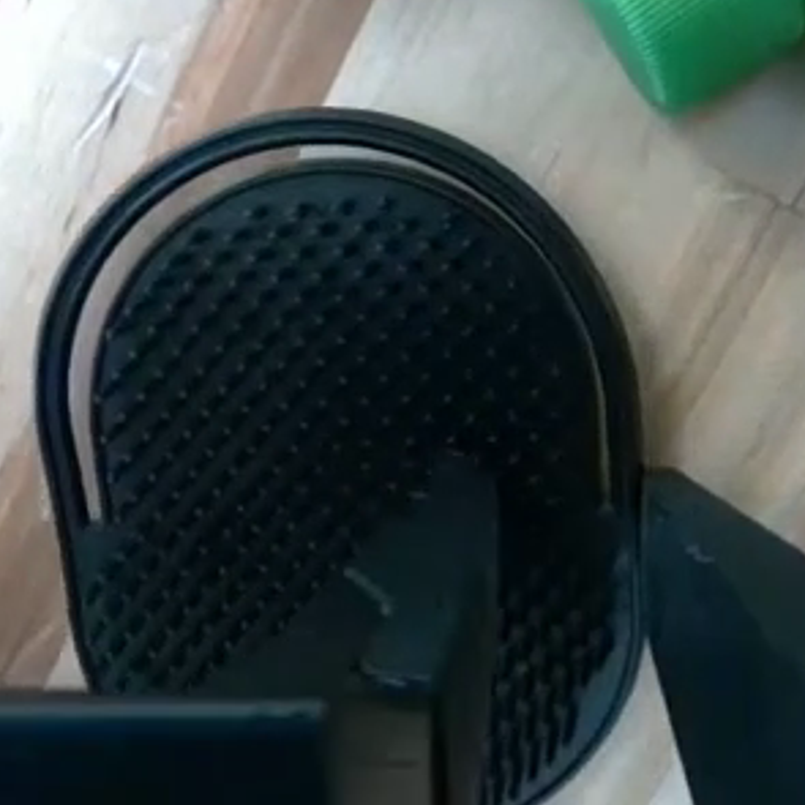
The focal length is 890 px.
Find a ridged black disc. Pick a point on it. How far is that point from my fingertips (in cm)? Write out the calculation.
Where the fingertips would meet: at (562, 519), depth: about 11.0 cm
Ridged black disc: at (361, 328), depth: about 9.8 cm
Ahead = object depth - fingertip depth = 9.8 - 11.0 = -1.2 cm
Right of the fingertips: about -2.3 cm
Down from the fingertips: about -2.3 cm
Total distance = sqrt(ahead^2 + right^2 + down^2) = sqrt((-1.2)^2 + (-2.3)^2 + (-2.3)^2) = 3.5 cm
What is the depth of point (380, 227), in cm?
9.6
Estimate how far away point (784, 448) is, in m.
0.100
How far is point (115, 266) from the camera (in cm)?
10.3
